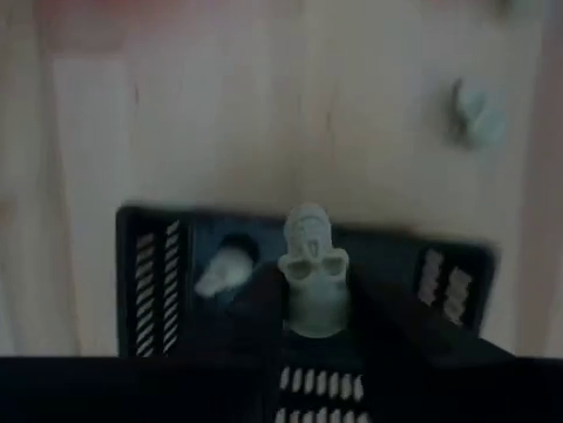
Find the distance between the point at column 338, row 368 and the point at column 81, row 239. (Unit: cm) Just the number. 16.1
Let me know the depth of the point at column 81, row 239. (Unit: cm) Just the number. 21.8
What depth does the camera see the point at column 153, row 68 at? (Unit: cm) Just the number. 19.4
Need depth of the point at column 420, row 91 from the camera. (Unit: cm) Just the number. 18.6
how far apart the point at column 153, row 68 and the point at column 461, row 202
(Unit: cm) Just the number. 17.1
